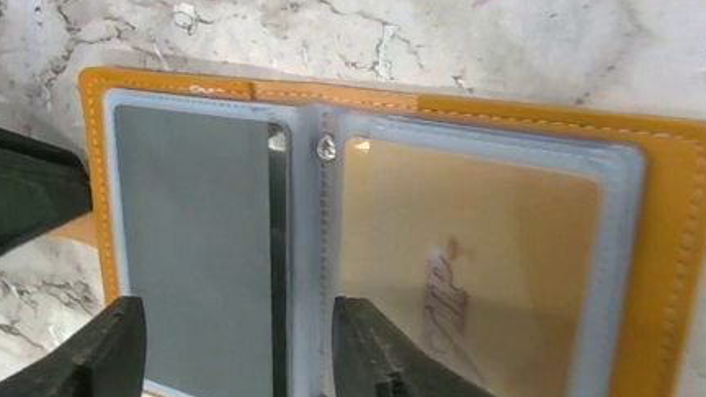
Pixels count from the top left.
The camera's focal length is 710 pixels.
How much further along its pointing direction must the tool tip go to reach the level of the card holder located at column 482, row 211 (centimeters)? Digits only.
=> 1.6
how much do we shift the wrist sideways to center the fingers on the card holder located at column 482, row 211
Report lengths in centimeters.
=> right: 5.1
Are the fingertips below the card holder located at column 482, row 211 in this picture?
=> yes
